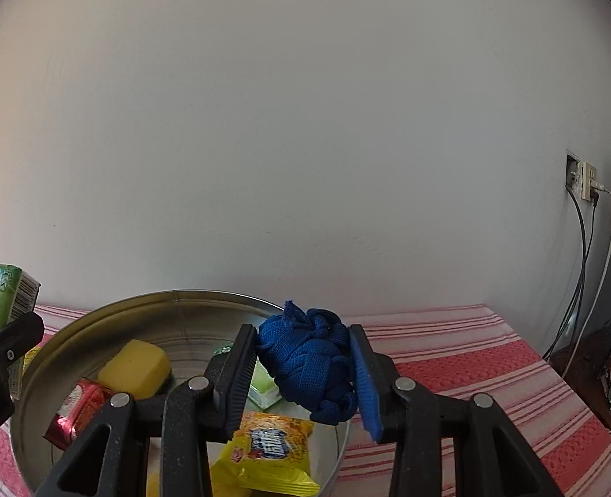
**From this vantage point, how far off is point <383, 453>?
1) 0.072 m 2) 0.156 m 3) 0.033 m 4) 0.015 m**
2

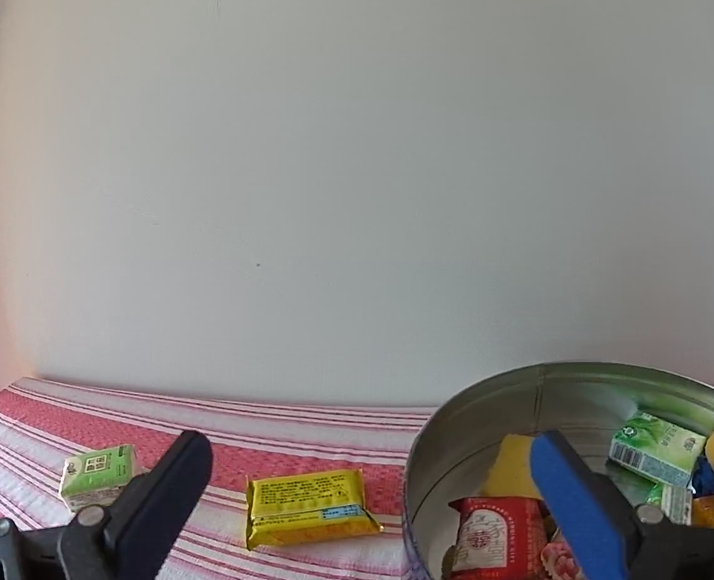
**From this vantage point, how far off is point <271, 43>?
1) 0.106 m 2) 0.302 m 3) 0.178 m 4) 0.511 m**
2

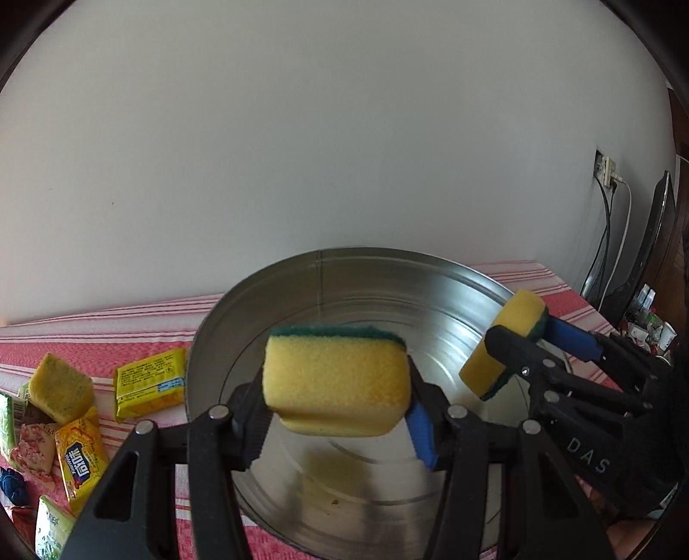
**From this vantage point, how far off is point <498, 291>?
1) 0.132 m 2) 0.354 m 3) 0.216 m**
3

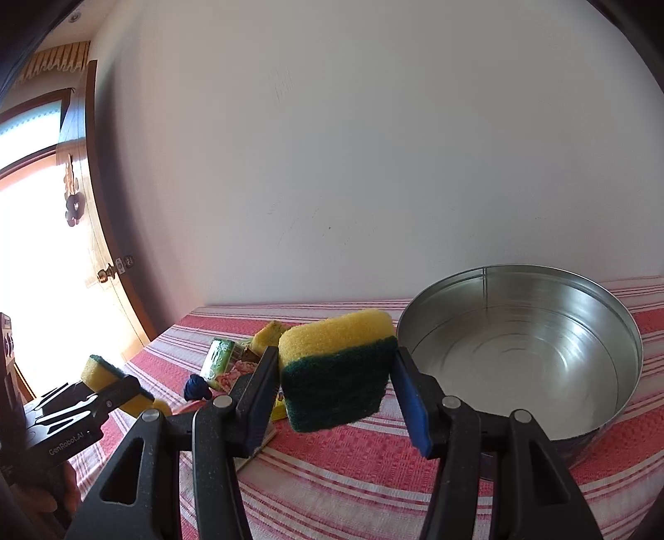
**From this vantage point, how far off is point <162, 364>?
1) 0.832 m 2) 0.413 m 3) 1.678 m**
2

